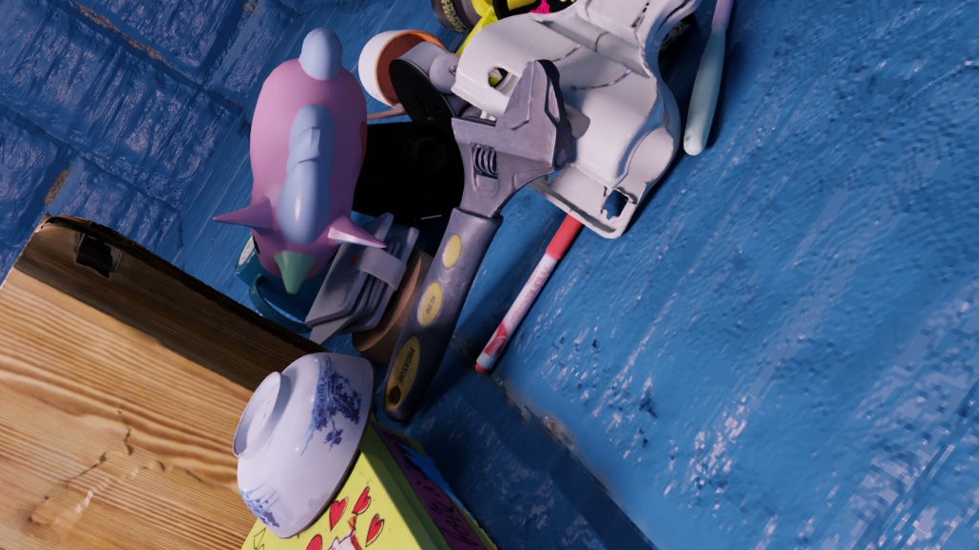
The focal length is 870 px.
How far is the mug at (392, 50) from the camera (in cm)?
93.3
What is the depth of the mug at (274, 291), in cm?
84.9
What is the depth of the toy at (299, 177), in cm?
67.2
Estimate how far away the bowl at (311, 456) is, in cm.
50.4
